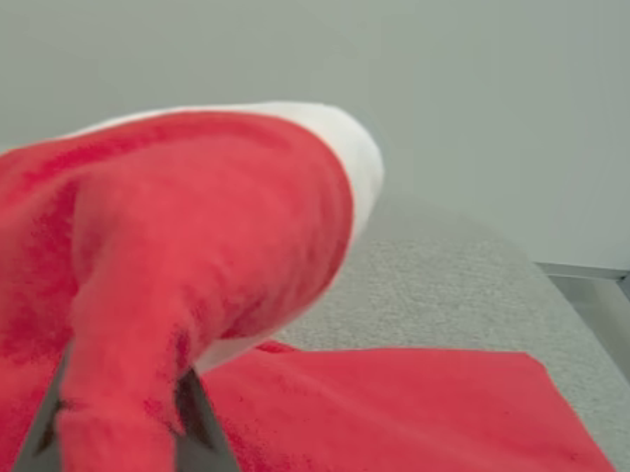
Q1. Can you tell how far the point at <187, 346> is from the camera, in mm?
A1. 84 mm.

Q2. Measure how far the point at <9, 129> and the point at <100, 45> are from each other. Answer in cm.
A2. 12.4 cm.

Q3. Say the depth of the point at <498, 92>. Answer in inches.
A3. 31.1 in.

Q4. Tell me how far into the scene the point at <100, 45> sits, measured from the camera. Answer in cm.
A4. 61.8 cm.

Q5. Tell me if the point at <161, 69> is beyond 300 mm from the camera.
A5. Yes.

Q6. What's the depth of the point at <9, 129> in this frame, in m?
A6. 0.639 m.

